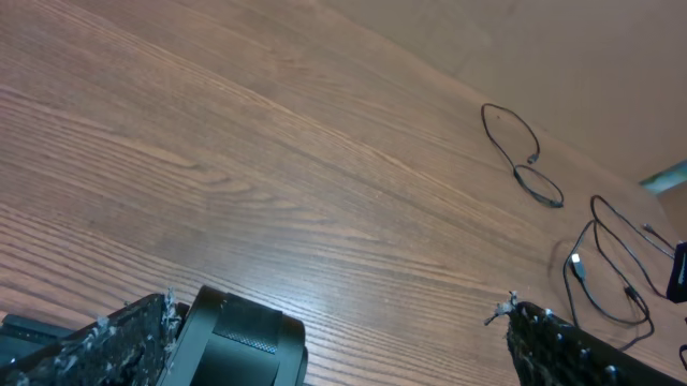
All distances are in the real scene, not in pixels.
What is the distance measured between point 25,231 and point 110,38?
28.4 centimetres

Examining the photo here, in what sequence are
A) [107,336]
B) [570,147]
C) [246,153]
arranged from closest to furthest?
[107,336], [246,153], [570,147]

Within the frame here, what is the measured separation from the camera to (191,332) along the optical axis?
176mm

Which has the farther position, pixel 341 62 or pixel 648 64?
pixel 648 64

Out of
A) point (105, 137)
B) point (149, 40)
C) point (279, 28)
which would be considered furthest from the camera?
point (279, 28)

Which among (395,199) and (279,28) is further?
(279,28)

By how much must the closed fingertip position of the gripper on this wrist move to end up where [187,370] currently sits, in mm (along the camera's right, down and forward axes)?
(-75, 52, 71)

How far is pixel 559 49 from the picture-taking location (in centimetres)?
77.2

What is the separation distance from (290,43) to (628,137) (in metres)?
0.90

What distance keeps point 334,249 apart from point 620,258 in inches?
26.65

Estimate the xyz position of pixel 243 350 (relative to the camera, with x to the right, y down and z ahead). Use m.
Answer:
(-0.053, 0.082, 0.182)

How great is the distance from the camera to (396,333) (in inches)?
16.11

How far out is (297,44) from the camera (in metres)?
0.64

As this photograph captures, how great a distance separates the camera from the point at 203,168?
16.29 inches

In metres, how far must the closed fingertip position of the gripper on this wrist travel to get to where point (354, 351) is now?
0.31

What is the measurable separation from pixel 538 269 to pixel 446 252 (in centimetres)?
20.1

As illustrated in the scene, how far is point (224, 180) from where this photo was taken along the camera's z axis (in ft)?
1.37

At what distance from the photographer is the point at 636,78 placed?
0.79 meters

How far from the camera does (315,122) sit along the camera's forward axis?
54.1cm

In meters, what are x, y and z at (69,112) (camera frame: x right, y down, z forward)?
(-0.302, -0.090, 0.378)

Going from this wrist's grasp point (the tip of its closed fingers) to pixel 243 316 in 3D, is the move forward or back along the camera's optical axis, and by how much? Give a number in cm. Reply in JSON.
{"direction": "forward", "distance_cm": 9.8}

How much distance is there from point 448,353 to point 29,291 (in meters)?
0.43

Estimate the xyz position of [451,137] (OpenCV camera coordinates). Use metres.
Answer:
(0.212, -0.112, 0.695)

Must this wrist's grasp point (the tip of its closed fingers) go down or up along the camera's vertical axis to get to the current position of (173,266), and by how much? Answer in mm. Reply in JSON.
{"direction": "down", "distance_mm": 38}

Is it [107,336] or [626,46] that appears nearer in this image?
[107,336]

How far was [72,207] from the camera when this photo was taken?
0.33 m

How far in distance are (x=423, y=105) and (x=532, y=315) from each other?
0.67m
